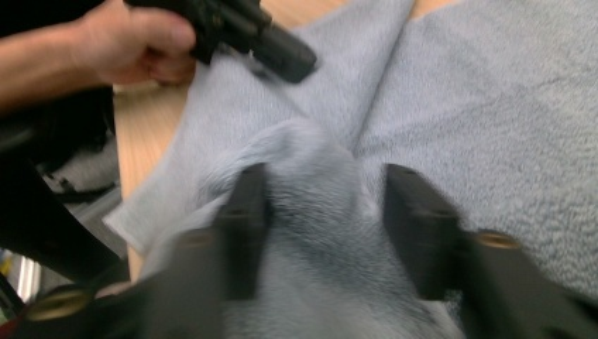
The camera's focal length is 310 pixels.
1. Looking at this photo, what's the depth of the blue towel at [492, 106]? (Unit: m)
Roughly 0.174 metres from the viewpoint.
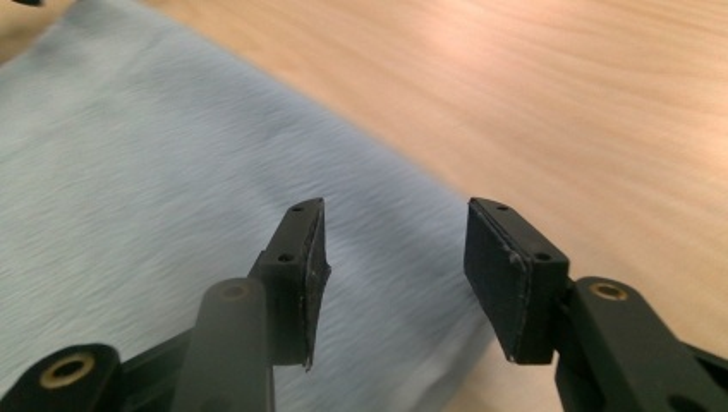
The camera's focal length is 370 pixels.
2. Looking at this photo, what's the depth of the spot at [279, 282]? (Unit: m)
Roughly 0.070 metres from the viewpoint.
